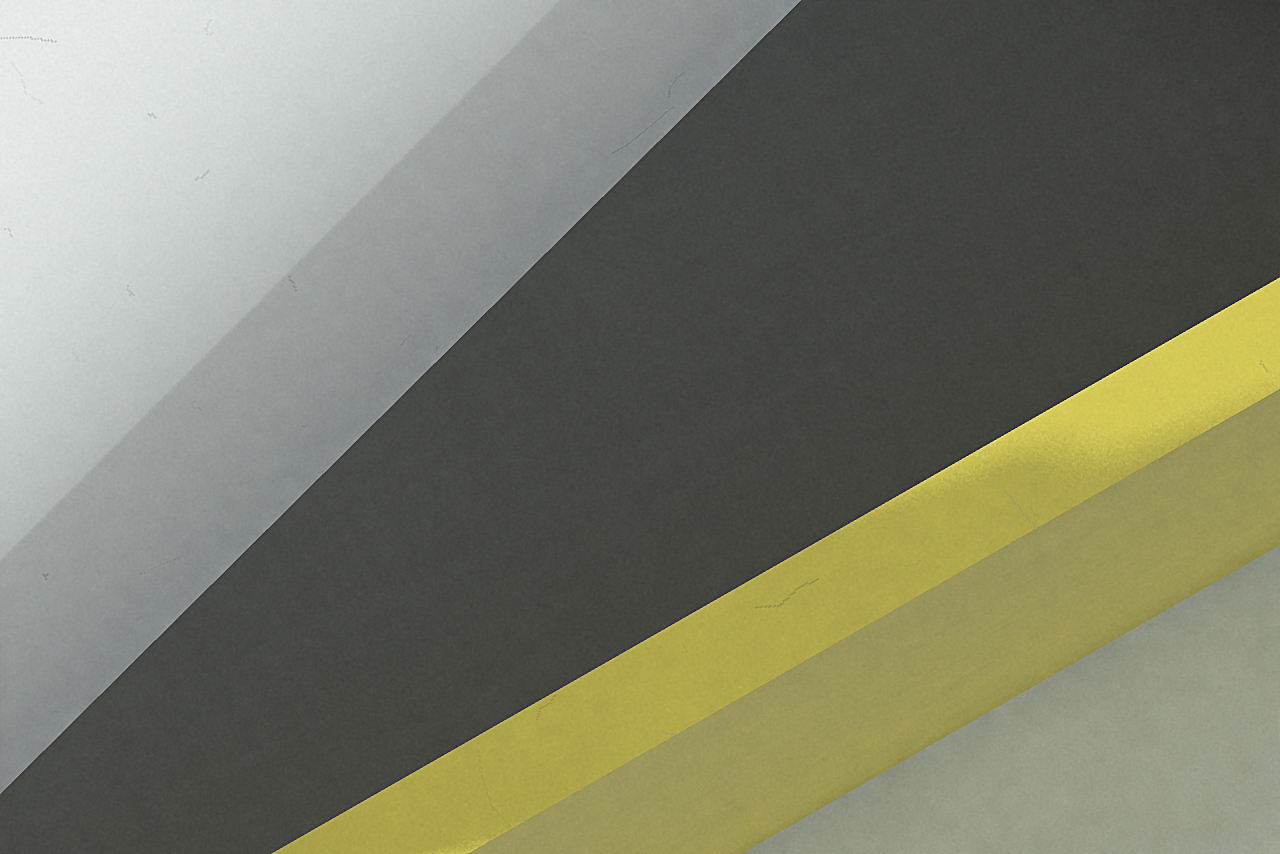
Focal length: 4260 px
> does point (376, 131) exceed 100 cm in distance from the camera
No.
> As seen in the photo, which lies farther from the camera: point (115, 432) or point (1168, 591)?
point (1168, 591)
> Report the depth value at point (57, 343). (Unit: cm)
51.6
> Estimate the camera's range to point (1163, 604). (Unit: cm)
155.6
> So how far away from us is point (66, 295) in this picture in cm?
51.4
> Given 100 cm, is point (93, 425) nearer the camera than that?
Yes.
